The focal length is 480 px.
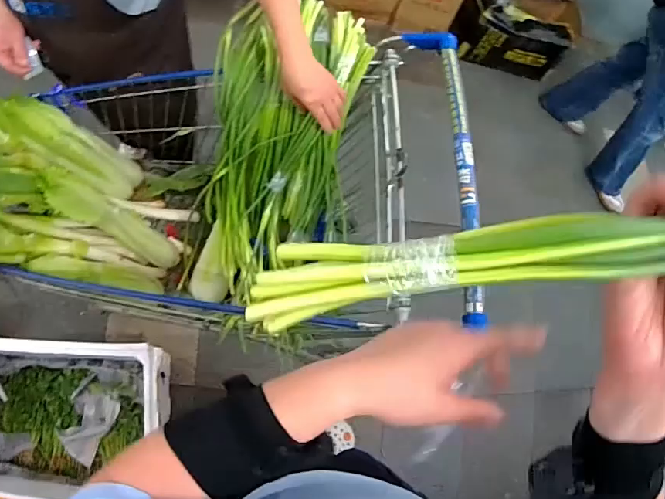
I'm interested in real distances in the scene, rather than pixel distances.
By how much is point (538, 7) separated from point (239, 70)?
2.044 metres

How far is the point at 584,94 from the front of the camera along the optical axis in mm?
1998

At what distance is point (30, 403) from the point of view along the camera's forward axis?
3.798 feet

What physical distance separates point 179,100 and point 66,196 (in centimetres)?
28.7

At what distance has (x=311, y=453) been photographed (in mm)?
386

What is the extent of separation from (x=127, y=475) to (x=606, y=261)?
1.183ft

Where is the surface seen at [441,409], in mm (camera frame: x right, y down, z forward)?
(85, 118, 338)

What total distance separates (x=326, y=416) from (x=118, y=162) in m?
0.809

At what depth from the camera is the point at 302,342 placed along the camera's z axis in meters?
0.835

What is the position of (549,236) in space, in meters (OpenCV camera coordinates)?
(0.105, -0.006, 0.213)

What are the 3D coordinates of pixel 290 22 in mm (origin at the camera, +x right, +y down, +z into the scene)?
(-53, -344, 666)

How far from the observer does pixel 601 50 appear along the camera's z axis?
7.422 ft

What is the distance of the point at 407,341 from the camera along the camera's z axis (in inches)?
14.28

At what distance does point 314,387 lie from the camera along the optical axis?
0.355 m

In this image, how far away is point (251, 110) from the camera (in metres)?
0.793

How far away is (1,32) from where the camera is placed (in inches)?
22.22
